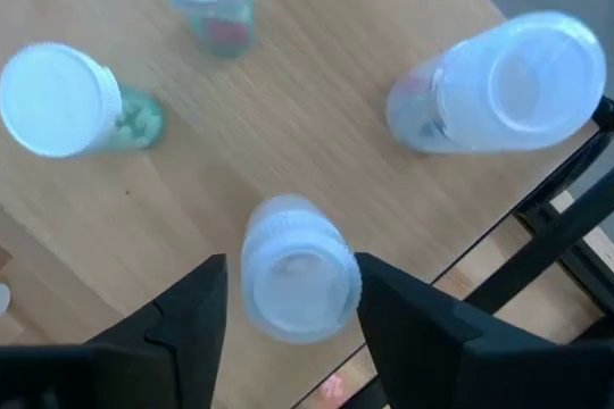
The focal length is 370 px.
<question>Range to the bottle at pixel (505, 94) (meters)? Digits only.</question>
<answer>0.088</answer>
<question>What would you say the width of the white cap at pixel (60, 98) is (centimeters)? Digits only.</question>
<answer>2.7</answer>
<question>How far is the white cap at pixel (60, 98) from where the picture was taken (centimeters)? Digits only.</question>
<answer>8.5</answer>
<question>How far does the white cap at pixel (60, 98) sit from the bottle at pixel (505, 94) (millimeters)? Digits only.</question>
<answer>106</answer>
